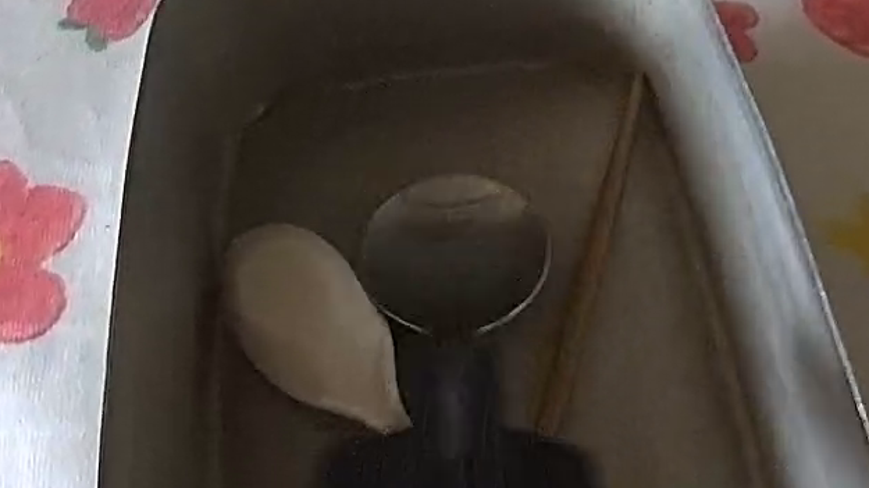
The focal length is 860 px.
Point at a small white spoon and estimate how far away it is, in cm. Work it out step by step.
Position in the image: (303, 320)
Endpoints: (259, 372), (371, 301)
Apparent size = √((371 − 259)² + (372 − 301)²) = 133 px
True size ≈ 2.9 cm
Distance from the camera = focal length × true size ÷ apparent size = 860 × 2.9 ÷ 133 = 18.8 cm
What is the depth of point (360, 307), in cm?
18.0
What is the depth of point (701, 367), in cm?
18.2
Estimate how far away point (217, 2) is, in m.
0.196
